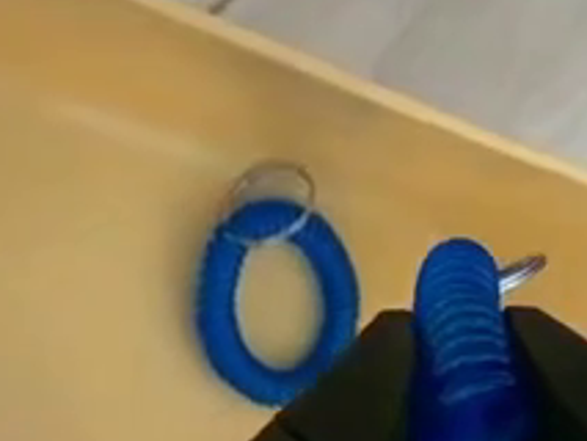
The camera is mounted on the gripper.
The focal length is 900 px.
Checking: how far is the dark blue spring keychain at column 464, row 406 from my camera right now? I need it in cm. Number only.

8.4

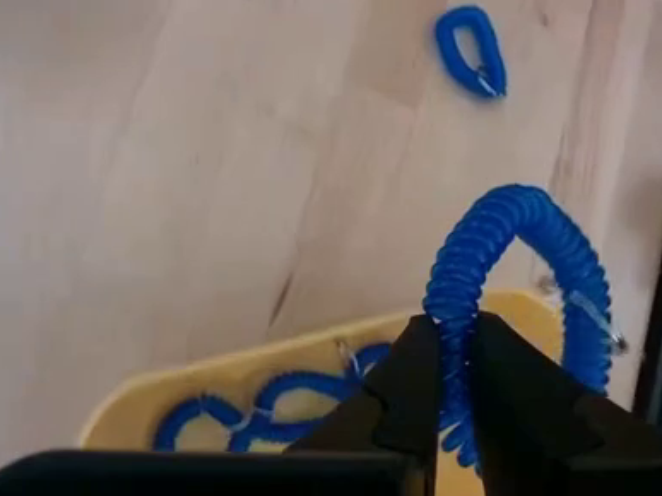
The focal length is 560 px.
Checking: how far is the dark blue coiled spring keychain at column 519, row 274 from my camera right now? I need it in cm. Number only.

32.4

